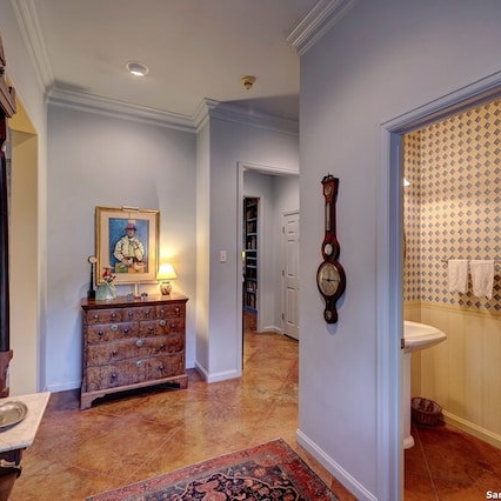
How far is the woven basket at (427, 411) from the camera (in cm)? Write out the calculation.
Edges: (411, 411), (442, 411)
Real span: about 25.1 cm
Span in pixels = 442 - 411 = 31 px
Focal length: about 320 px
Distance = focal length * real span / span in pixels = 320 * 25.1 / 31 = 259.1 cm
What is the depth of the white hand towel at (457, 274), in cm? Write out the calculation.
Edges: (458, 259), (458, 293)
Real span: about 25.8 cm
Span in pixels = 293 - 259 = 34 px
Distance = focal length * real span / span in pixels = 320 * 25.8 / 34 = 242.8 cm
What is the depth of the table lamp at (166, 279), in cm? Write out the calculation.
Edges: (170, 263), (161, 294)
Real span: about 35.0 cm
Span in pixels = sqrt((170 - 161)^2 + (294 - 263)^2) = 32 px
Distance = focal length * real span / span in pixels = 320 * 35.0 / 32 = 350.0 cm
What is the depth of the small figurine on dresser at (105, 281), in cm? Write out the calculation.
Edges: (106, 267), (106, 300)
Real span: about 31.6 cm
Span in pixels = 300 - 267 = 33 px
Distance = focal length * real span / span in pixels = 320 * 31.6 / 33 = 306.4 cm
